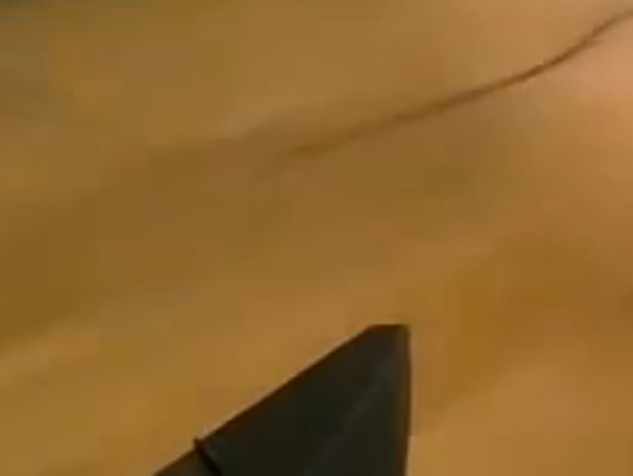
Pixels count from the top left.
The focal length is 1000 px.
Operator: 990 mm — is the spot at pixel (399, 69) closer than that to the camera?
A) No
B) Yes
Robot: B
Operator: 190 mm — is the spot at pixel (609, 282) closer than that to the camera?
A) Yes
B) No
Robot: B
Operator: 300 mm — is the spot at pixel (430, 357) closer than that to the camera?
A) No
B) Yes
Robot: A
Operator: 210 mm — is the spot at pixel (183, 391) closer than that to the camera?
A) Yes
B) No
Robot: B
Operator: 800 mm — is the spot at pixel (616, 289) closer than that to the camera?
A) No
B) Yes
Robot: B
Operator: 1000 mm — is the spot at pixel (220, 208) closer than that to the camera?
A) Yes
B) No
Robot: A
